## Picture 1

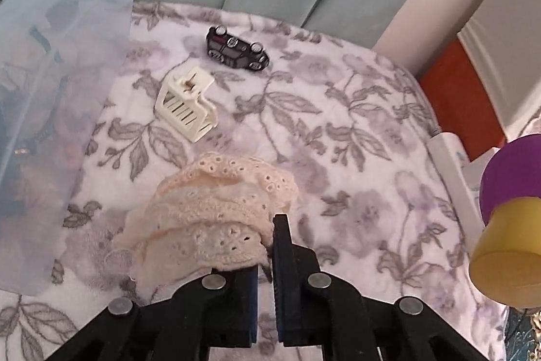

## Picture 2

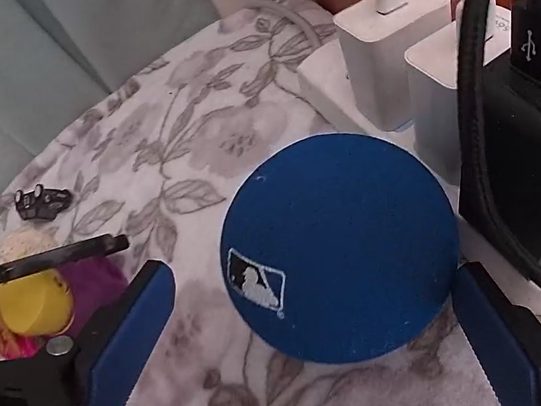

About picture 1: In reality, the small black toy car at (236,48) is 32 millimetres wide.
